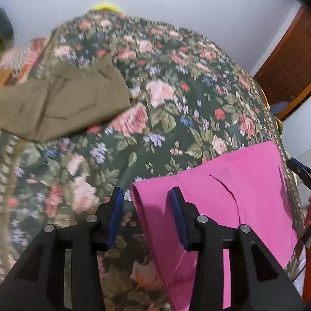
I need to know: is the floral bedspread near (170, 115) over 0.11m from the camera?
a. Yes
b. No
a
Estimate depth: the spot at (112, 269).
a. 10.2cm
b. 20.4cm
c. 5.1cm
a
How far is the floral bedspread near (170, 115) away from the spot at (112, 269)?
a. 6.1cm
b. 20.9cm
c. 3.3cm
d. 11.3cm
b
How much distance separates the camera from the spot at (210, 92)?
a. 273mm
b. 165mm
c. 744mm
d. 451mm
a
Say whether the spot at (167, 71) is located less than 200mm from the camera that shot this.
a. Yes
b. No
b
